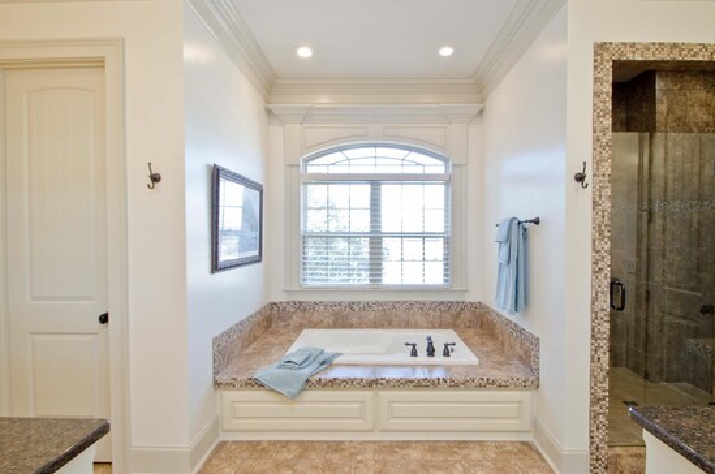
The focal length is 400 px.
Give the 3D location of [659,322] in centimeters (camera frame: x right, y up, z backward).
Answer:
(194, -55, -247)

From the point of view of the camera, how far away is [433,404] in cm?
254

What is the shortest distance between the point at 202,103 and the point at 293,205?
1.52 metres

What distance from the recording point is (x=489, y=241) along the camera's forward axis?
11.4 ft

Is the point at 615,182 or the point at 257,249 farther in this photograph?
the point at 257,249

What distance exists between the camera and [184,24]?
7.03 ft

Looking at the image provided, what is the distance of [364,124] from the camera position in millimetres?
3694

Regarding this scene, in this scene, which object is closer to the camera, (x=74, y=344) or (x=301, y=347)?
(x=74, y=344)

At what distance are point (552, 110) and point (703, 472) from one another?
1848 millimetres

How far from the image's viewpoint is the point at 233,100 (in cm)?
285

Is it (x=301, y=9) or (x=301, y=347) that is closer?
(x=301, y=9)

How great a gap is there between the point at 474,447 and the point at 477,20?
109 inches

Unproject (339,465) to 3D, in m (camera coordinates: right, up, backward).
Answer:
(-0.10, -1.32, -2.29)

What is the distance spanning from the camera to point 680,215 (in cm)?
231

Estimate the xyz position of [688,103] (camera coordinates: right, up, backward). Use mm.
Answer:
(1995, 805, -2302)

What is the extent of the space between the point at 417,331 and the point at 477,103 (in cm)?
215

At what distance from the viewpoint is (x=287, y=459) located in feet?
7.78

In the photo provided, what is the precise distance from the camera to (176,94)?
2145 mm

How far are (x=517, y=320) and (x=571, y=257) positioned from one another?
0.89 metres

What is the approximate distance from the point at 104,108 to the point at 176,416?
1.75 metres

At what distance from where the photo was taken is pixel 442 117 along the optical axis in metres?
3.65
